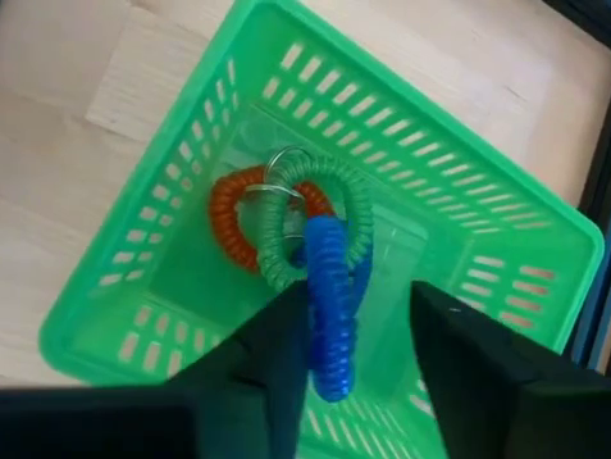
What's the distance between the gripper's fingertips and the green bin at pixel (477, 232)?
A) 26.5 cm
B) 16.6 cm
C) 10.4 cm
D) 6.5 cm
=> C) 10.4 cm
